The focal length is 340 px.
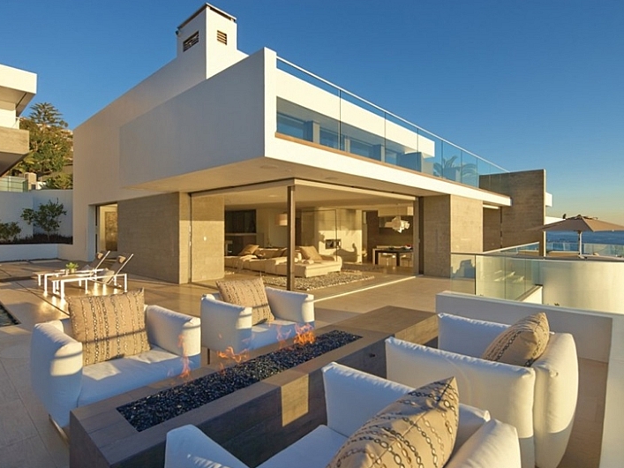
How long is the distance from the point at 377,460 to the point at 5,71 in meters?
21.1

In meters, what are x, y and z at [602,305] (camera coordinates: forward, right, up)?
(6.52, 5.51, -1.36)

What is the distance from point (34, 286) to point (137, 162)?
440 cm

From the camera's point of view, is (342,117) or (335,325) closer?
(335,325)

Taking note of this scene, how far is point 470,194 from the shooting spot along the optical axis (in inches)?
470

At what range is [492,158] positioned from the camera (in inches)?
559

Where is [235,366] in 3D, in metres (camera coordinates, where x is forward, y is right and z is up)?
(2.59, -0.59, -1.02)

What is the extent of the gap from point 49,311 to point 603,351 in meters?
8.49

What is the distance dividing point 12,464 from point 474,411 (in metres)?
2.74

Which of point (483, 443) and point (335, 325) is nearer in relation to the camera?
point (483, 443)

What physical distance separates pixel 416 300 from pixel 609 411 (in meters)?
5.20

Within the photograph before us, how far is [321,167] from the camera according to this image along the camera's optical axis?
6194mm

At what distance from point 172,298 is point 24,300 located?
119 inches

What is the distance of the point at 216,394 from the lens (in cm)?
212

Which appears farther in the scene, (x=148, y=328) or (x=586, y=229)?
(x=586, y=229)

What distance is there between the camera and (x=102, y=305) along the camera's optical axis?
288 cm

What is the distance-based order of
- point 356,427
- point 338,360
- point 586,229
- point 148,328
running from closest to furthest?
point 356,427
point 338,360
point 148,328
point 586,229

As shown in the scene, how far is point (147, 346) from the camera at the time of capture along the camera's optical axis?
305 cm

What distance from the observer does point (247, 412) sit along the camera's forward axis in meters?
1.87

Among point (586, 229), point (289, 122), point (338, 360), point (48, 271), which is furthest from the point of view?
point (48, 271)

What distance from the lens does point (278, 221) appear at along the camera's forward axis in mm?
13021

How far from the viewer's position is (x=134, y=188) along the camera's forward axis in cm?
906

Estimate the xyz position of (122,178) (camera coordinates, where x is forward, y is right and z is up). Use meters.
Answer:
(8.91, -5.09, 1.48)
